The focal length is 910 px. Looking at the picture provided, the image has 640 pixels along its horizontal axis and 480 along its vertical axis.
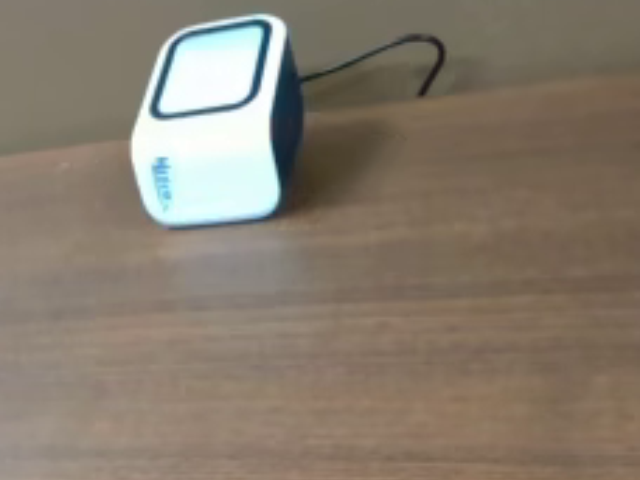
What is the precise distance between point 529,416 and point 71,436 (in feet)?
0.648

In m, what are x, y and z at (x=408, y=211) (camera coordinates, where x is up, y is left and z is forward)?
(0.016, -0.047, 0.505)

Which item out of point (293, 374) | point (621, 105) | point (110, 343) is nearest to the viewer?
point (293, 374)

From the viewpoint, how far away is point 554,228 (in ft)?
1.507

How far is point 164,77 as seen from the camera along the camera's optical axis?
1.838 feet

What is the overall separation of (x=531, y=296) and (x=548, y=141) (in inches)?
5.82

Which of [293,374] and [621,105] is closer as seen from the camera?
[293,374]

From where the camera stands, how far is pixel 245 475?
14.42 inches

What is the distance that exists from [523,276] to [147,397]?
182 millimetres

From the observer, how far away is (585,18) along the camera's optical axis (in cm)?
58.7

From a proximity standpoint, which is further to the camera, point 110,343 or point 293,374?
point 110,343

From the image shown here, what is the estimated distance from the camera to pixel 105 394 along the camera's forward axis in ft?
1.411

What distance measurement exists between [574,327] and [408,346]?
70 millimetres

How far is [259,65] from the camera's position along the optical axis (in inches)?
21.30

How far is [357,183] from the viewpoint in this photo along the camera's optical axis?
547 millimetres

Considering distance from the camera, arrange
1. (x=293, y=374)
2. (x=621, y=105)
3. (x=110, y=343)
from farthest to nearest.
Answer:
1. (x=621, y=105)
2. (x=110, y=343)
3. (x=293, y=374)

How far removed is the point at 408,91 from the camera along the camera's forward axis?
0.640 m

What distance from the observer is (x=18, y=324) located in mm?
503

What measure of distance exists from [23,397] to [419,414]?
0.196 meters

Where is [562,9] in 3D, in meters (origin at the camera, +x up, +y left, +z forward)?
(0.150, -0.156, 0.587)

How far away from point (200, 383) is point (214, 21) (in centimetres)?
31.0

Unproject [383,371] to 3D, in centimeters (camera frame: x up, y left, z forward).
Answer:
(-5.5, -2.6, 39.9)
